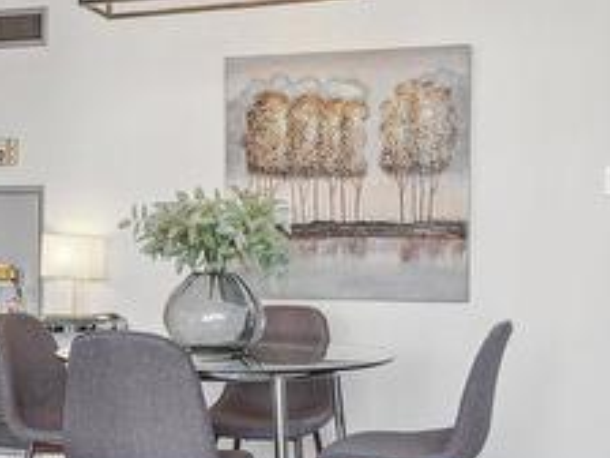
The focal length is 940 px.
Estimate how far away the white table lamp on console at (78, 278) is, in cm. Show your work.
Edge pixels: (73, 232), (73, 314)
Actual size ≈ 37.0 cm
Size in the image = 314 − 232 = 82 px
Depth = focal length × actual size ÷ size in the image = 940 × 37.0 ÷ 82 = 424.1 cm
